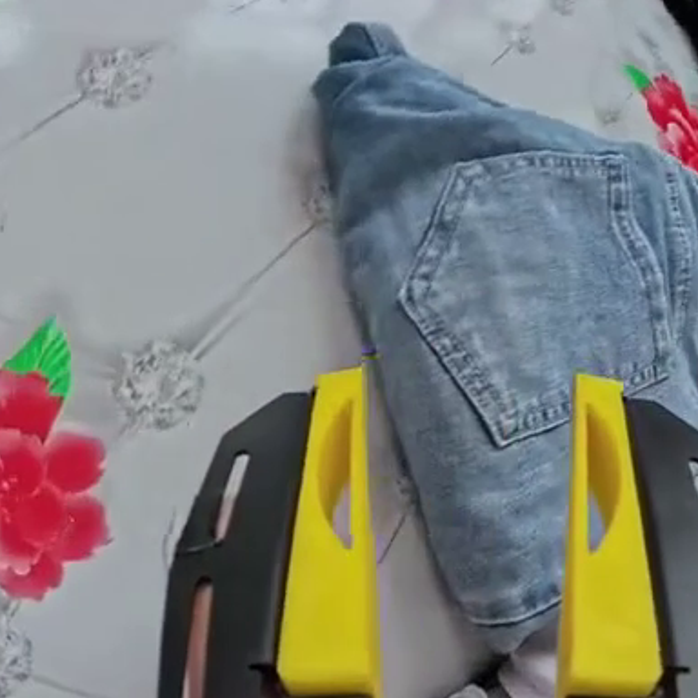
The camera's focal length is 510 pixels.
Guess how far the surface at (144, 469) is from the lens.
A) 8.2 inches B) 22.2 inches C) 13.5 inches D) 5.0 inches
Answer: A)
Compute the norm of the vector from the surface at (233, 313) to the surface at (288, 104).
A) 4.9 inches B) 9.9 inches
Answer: A)
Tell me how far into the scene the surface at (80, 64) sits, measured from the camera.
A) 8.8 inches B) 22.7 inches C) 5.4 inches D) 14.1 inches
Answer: A)
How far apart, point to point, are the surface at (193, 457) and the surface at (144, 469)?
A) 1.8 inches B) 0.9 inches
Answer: B)
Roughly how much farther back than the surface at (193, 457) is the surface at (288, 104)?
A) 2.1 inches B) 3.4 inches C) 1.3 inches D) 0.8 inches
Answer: A)
